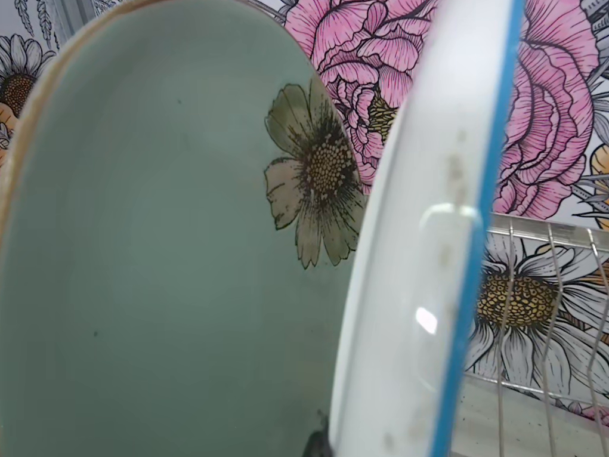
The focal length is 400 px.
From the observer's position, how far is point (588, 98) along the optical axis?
334 millimetres

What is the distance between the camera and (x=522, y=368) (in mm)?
504

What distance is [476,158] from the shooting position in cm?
6.0

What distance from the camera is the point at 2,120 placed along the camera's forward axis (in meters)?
0.576

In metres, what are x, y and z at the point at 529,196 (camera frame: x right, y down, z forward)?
(0.239, -0.031, 0.399)

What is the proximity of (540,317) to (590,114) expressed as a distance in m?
0.232

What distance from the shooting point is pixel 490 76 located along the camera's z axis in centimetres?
6.2

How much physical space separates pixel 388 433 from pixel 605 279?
0.441 meters

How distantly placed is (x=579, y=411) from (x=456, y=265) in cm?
59.1

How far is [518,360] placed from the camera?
502mm

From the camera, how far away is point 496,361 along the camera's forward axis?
523 mm

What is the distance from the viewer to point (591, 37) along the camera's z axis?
314mm

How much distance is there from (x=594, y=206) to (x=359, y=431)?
420mm

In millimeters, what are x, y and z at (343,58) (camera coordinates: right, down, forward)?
(45, -176, 443)

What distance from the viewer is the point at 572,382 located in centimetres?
47.5

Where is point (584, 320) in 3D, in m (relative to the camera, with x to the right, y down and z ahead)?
(0.323, 0.100, 0.428)

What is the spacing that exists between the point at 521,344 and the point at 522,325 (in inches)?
1.15

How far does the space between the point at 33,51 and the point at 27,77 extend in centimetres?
3.4
